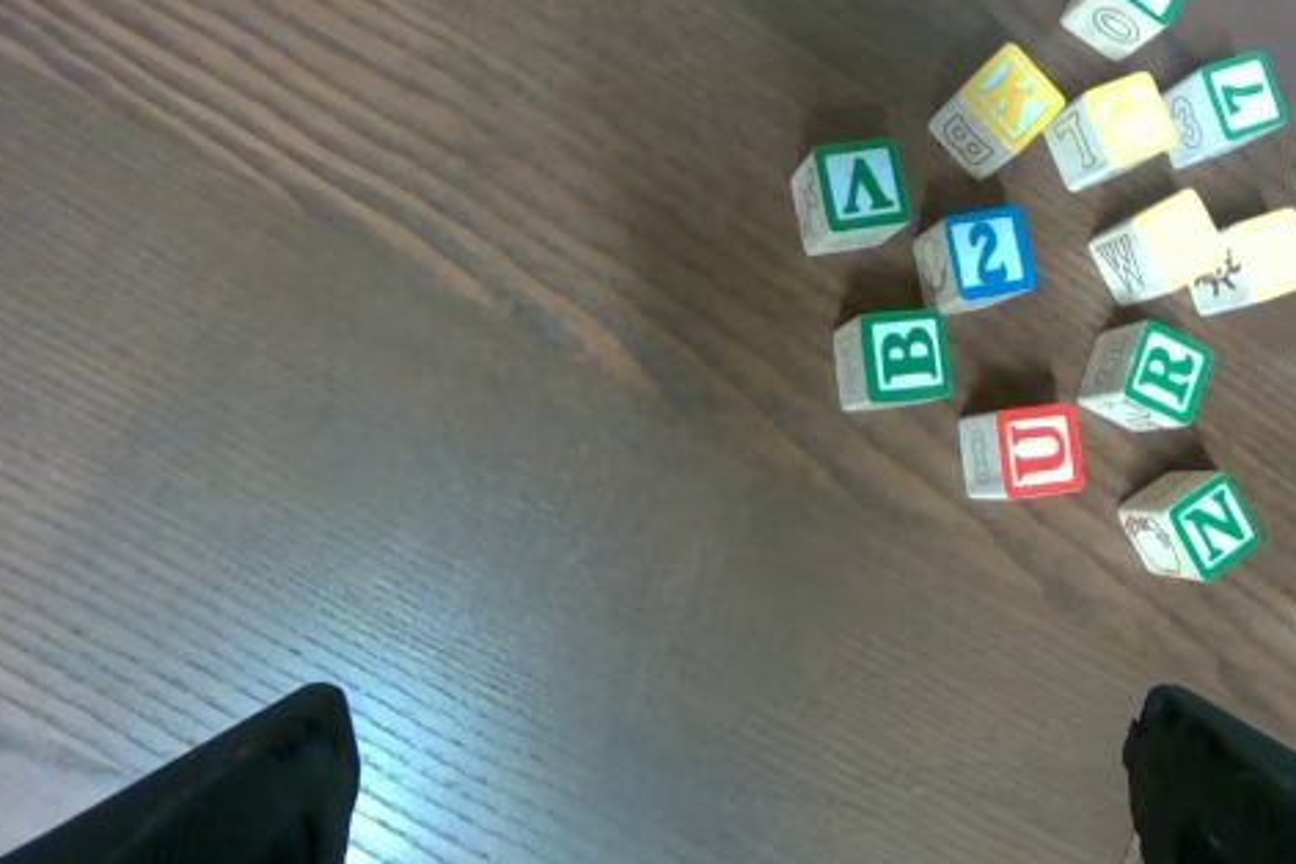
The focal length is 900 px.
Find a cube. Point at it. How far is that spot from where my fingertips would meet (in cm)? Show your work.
Where the fingertips would meet: pixel (727, 738), depth: about 9.5 cm
Cube: pixel (848, 182), depth: about 29.8 cm
Forward = object depth - fingertip depth = 29.8 - 9.5 = 20.3 cm
Right of the fingertips: about 3.8 cm
Down from the fingertips: about -11.4 cm
Straight-line distance = sqrt(forward^2 + right^2 + down^2) = sqrt(20.3^2 + 3.8^2 + (-11.4)^2) = 23.6 cm
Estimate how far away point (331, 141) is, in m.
0.298
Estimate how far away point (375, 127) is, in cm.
30.1
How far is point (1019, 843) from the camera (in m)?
0.325
